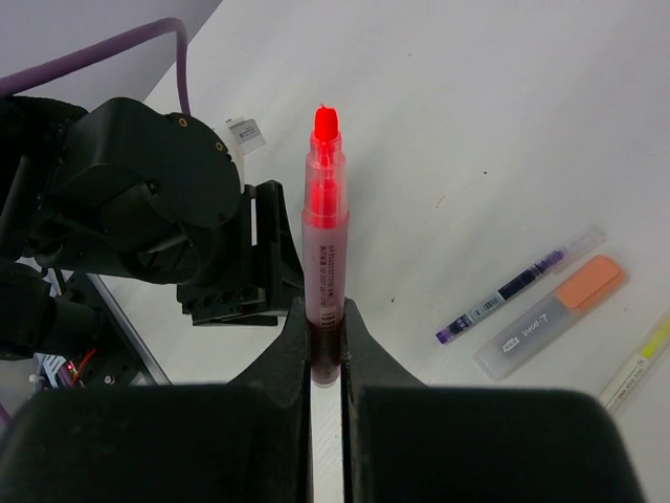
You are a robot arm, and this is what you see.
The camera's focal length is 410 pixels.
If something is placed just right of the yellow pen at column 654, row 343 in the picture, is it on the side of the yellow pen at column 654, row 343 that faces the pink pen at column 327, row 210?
no
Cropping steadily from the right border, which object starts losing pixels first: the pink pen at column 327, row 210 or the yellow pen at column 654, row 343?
the yellow pen
